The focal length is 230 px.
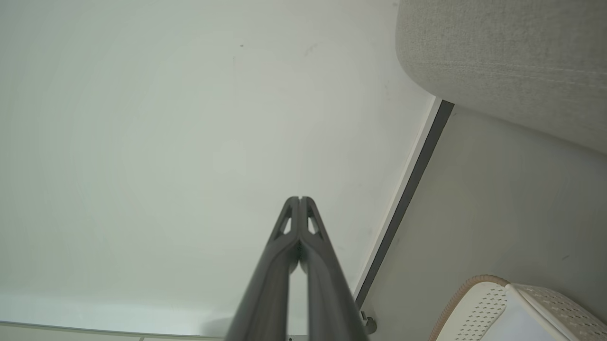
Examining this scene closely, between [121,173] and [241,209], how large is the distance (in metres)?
0.361

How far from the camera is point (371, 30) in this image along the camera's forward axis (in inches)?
21.26

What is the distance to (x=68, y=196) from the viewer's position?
26.97 inches

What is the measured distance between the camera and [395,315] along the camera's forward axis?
0.823 meters

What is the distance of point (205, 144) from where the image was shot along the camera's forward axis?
2.120 ft

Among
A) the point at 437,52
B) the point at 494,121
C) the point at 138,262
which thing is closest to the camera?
the point at 437,52

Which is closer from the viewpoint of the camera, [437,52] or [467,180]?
[437,52]

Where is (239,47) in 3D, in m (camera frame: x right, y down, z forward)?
(-0.148, -0.328, 0.536)

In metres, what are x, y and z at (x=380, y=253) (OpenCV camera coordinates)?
(0.304, 0.254, 0.911)

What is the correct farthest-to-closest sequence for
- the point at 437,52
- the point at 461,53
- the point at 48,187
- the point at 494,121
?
the point at 48,187 > the point at 494,121 > the point at 437,52 > the point at 461,53

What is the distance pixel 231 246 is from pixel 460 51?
32.43 inches

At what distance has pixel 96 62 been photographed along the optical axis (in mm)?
521

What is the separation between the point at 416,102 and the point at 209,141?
582 mm

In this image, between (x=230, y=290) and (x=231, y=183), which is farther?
(x=230, y=290)

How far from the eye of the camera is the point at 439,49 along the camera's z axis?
24.9 centimetres

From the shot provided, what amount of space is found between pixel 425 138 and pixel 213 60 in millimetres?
606

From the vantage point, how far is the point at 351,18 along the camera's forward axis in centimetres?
52.4

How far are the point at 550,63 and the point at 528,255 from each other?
0.441 meters

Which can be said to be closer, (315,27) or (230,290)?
(315,27)

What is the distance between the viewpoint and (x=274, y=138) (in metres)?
0.653

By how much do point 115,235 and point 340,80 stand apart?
0.870m

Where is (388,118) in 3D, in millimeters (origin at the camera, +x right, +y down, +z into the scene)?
(240, -197, 652)

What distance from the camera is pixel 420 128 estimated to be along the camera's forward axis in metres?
0.673
